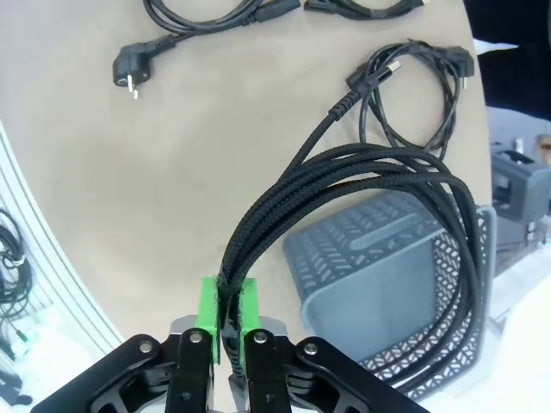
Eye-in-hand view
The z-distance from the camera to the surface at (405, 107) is 34.0 cm.
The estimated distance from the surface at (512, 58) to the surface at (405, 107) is 47.0 cm.
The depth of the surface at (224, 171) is 32.9 cm.
